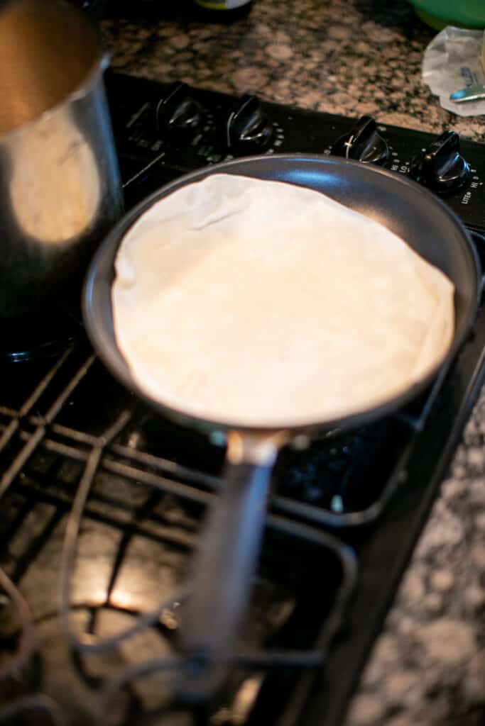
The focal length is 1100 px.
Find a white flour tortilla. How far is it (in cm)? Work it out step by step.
Position in the image: (273, 305)
Edges: (116, 284), (453, 328)
Size in pixels = sqrt((453 - 116)^2 + (328 - 284)^2) = 340 px
Real size: about 24.6 cm
Distance = focal length * real size / size in pixels = 1100 * 24.6 / 340 = 79.6 cm
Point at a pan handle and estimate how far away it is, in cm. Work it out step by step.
Position in the image: (226, 566)
Edges: (193, 703), (256, 435)
Size in pixels = sqrt((256 - 193)^2 + (703 - 435)^2) = 275 px
Real size: about 15.6 cm
Distance = focal length * real size / size in pixels = 1100 * 15.6 / 275 = 62.4 cm
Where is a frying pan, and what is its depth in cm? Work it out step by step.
Position in the image: (262, 442)
Edges: (179, 695), (362, 168)
Size in pixels = sqrt((362 - 179)^2 + (695 - 168)^2) = 558 px
Real size: about 34.9 cm
Distance = focal length * real size / size in pixels = 1100 * 34.9 / 558 = 68.8 cm
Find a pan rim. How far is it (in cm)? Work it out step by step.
Position in the image: (297, 429)
Edges: (84, 304), (477, 301)
Size in pixels = sqrt((477 - 84)^2 + (304 - 301)^2) = 393 px
Real size: about 26.0 cm
Distance = focal length * real size / size in pixels = 1100 * 26.0 / 393 = 72.8 cm
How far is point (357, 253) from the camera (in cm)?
82.8
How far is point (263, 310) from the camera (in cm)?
79.6
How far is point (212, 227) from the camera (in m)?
0.85
